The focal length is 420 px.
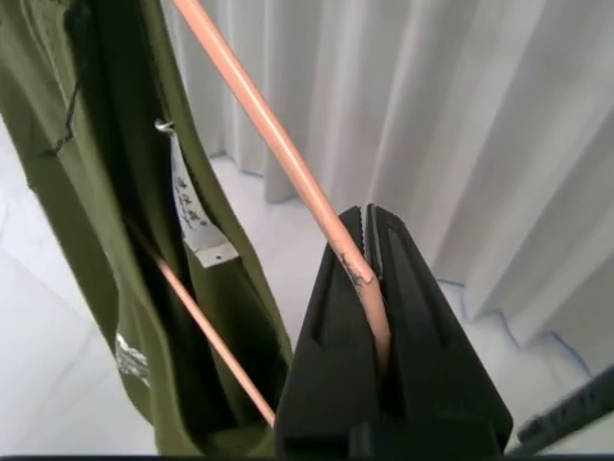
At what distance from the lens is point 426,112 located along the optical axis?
3.548ft

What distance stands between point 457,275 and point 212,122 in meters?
1.085

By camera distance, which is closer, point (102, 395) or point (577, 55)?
point (577, 55)

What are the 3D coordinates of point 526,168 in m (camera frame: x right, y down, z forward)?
(0.548, -0.155, 1.000)

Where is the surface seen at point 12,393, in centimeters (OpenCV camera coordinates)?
(-74.5, 41.3, 107.1)

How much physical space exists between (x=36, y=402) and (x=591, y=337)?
152.8 cm

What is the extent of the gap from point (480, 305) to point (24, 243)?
1.478 m

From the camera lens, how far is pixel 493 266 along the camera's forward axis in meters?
1.192

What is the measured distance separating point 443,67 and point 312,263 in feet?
2.393

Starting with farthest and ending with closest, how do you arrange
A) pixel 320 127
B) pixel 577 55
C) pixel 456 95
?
pixel 320 127
pixel 456 95
pixel 577 55

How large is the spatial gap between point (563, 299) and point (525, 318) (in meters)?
0.161

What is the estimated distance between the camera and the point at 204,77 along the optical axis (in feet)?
4.947

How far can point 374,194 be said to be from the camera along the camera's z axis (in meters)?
1.295

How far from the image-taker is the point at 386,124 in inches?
45.58

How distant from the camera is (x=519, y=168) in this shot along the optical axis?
101.3 centimetres

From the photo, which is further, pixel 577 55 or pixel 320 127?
pixel 320 127

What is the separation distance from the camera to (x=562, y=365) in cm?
122.3

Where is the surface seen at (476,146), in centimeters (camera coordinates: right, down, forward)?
(43.3, -21.4, 103.3)

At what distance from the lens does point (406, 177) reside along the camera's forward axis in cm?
124.4

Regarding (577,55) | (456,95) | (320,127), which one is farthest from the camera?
(320,127)

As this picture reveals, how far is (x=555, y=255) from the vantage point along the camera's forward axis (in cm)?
105.2

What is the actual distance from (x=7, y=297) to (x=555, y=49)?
1.577m

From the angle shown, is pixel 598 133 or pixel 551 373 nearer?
pixel 598 133
